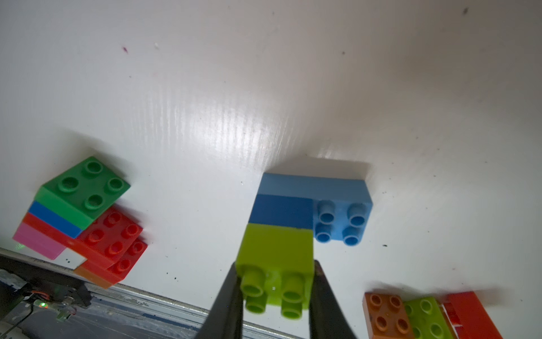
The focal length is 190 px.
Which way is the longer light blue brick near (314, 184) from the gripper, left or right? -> right
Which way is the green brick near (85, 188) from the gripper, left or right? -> left
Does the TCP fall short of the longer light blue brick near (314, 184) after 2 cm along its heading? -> yes
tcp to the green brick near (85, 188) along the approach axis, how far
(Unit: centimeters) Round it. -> 4 cm ahead.
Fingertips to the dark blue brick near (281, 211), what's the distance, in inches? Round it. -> Around 1 in to the dark blue brick near (281, 211).
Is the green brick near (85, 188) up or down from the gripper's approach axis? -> For pointing at the green brick near (85, 188), the required vertical shift in gripper coordinates is up.
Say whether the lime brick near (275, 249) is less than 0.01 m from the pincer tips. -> no
